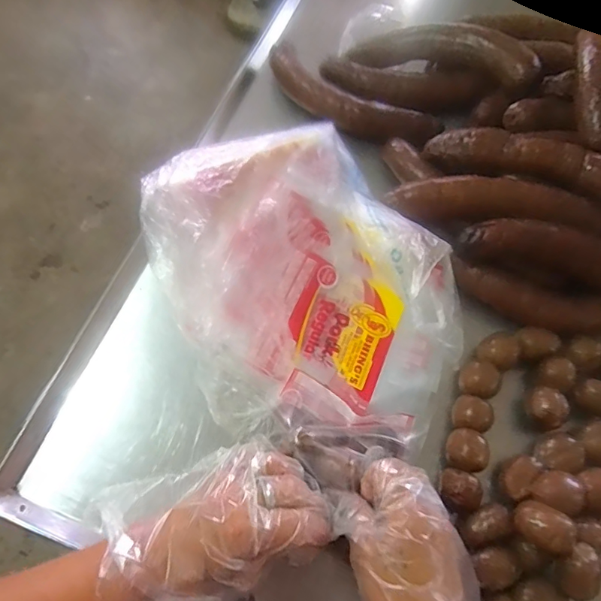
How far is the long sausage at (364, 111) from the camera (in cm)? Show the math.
Edge pixels: (269, 57), (429, 139)
True size ≈ 21.3 cm
Size in the image = √((429 - 269)² + (139 - 57)²) = 180 px
Focal length ≈ 480 px
Distance = focal length · true size / size in the image = 480 · 21.3 / 180 = 56.8 cm
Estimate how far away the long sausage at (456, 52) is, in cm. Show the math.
Edge pixels: (357, 43), (540, 73)
True size ≈ 22.2 cm
Size in the image = √((540 - 357)² + (73 - 43)²) = 185 px
Distance = focal length · true size / size in the image = 480 · 22.2 / 185 = 57.6 cm
